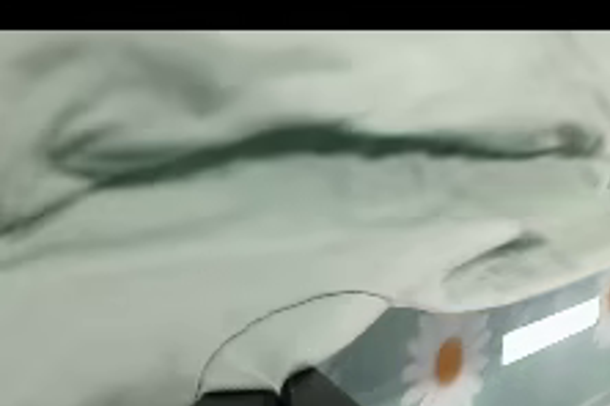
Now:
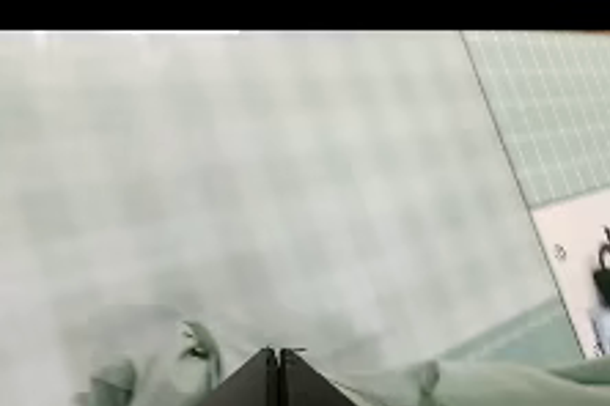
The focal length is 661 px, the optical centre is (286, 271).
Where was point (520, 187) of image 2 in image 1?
out of view
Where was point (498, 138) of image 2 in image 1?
out of view
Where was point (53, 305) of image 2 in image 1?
out of view
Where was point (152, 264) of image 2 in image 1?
out of view
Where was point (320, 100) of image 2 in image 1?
out of view
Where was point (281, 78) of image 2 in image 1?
out of view
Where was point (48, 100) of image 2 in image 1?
out of view
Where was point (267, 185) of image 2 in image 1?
out of view
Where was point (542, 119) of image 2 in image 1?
out of view
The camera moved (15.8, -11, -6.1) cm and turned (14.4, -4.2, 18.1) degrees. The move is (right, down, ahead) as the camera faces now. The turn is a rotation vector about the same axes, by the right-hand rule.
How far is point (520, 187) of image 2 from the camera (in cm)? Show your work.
Same point in image 1: out of view, so can't triangulate
Depth ≈ 84.8 cm
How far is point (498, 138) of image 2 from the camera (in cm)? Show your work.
Same point in image 1: out of view, so can't triangulate
Depth ≈ 84.6 cm
